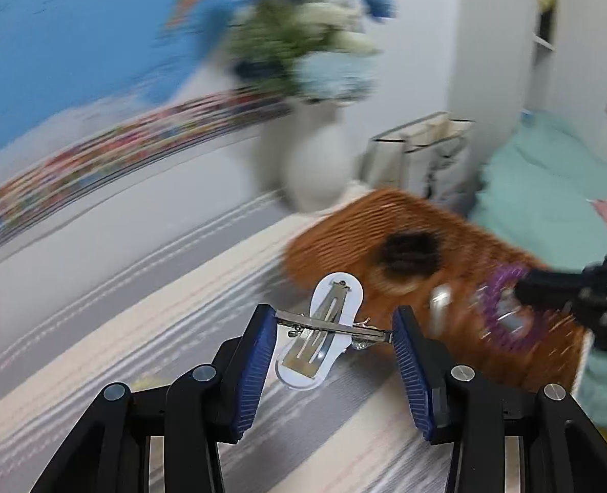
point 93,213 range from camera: 0.314 metres
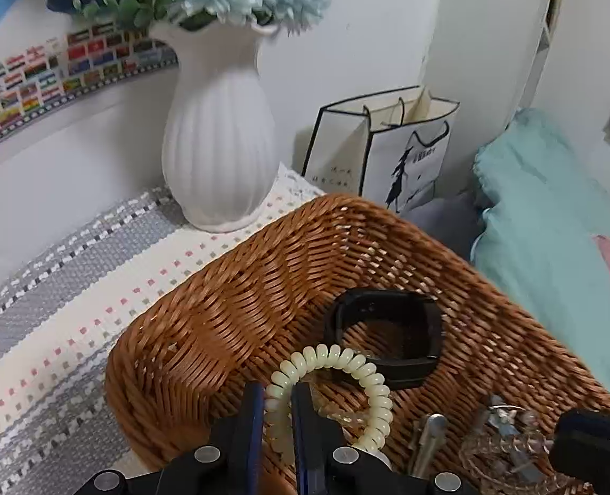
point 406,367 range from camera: 0.148 metres
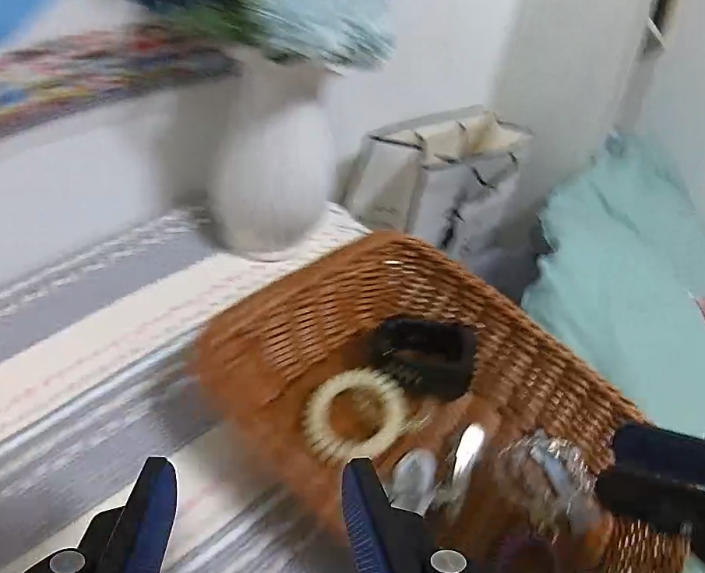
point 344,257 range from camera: 0.302 metres
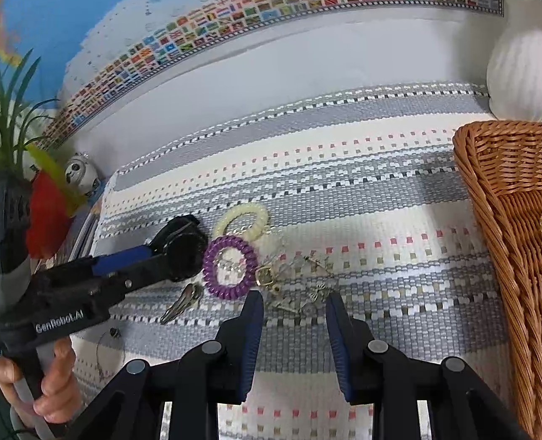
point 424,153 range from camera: 0.216 metres
